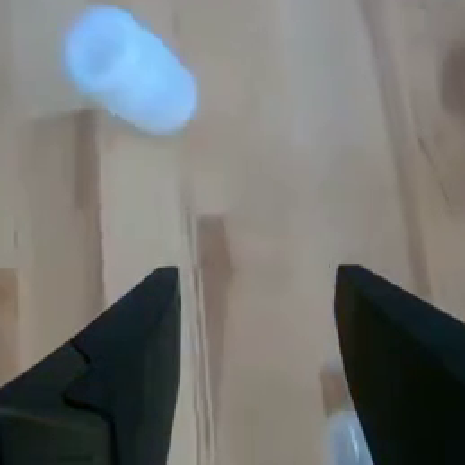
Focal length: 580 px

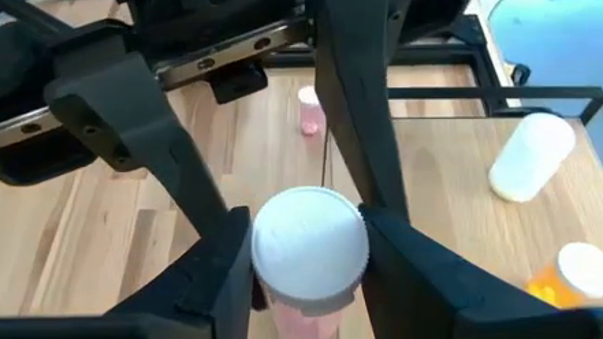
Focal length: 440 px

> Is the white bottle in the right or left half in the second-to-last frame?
left
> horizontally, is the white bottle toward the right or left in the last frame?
right
